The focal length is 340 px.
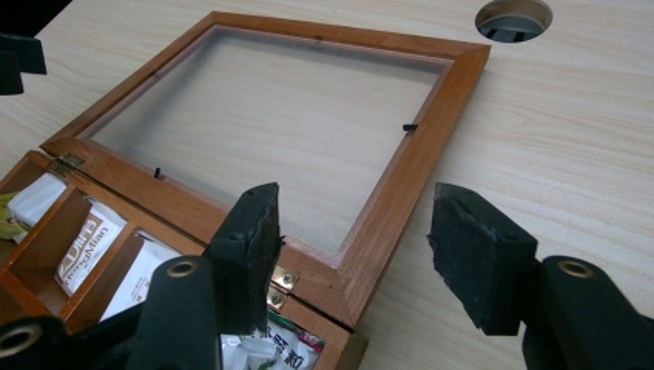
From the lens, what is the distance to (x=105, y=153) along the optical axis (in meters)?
0.219

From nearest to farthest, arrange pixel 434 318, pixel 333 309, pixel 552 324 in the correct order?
1. pixel 552 324
2. pixel 333 309
3. pixel 434 318

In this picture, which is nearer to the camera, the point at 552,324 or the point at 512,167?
the point at 552,324

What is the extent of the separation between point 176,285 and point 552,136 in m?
0.212

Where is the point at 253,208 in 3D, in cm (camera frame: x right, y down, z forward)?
(-1.8, 0.6, 8.5)

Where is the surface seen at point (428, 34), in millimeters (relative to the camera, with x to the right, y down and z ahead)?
(78, -115, 255)

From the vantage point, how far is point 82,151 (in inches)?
8.85

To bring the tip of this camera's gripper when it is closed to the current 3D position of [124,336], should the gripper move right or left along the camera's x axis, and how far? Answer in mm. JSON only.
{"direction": "left", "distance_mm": 47}

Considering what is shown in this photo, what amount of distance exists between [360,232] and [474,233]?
7.6cm

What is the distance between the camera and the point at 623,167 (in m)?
0.175

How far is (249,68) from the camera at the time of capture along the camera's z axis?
0.293 metres

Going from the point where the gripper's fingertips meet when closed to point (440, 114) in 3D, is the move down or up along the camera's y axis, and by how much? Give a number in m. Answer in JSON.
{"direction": "up", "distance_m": 0.045}

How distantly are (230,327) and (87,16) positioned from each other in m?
0.516

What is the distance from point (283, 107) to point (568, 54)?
19.7 centimetres

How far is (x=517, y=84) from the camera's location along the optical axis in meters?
0.215

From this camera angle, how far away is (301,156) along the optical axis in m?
0.233

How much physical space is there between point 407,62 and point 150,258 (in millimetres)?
206

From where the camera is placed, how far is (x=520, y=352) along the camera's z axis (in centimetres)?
15.1

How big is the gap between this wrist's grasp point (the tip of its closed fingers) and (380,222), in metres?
0.044

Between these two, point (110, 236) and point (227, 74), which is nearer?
point (110, 236)

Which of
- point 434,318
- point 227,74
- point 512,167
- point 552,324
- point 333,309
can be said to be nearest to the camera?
point 552,324

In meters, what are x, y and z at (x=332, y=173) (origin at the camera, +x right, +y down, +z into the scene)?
(0.004, -0.007, 0.220)

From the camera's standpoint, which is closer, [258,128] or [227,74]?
[258,128]

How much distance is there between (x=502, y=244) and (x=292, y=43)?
263mm

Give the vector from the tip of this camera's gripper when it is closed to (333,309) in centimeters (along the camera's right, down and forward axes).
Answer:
(-0.6, 4.2, 1.9)

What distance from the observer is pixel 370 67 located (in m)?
0.255

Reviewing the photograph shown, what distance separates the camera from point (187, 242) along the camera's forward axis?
0.163m
